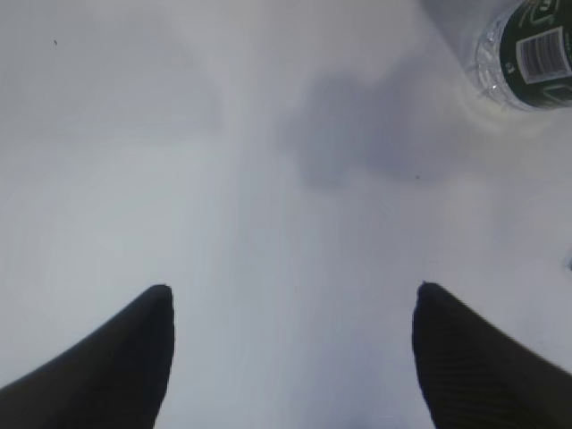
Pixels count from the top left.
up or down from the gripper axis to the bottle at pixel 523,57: up
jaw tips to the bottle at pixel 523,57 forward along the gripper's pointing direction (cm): 11.7
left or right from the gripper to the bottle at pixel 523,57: right
